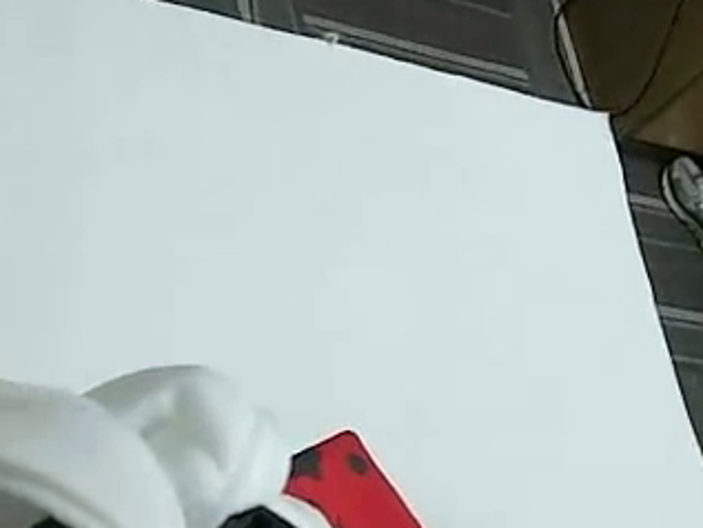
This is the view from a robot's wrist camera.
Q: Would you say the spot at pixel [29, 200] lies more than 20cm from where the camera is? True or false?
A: True.
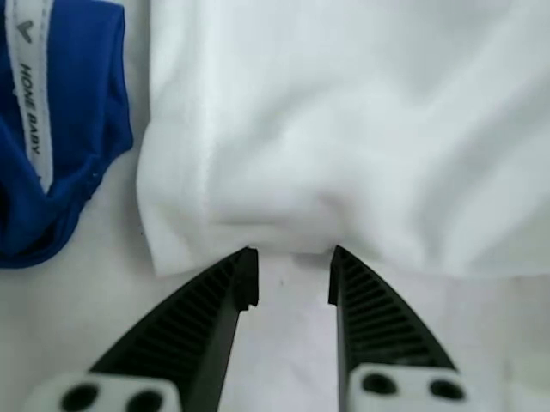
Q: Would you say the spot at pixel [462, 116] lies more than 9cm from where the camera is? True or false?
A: True.
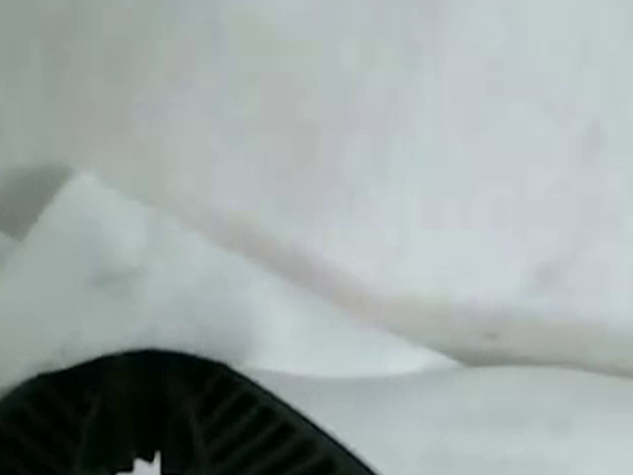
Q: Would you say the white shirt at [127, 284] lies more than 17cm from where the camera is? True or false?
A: False.
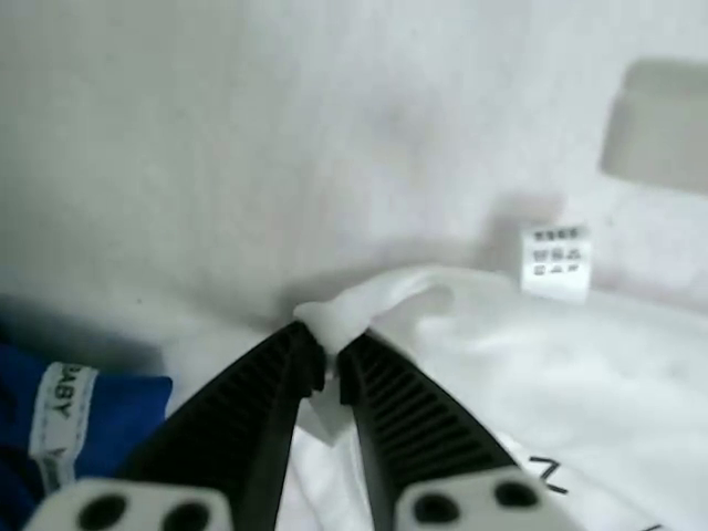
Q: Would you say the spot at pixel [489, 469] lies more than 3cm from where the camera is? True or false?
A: True.
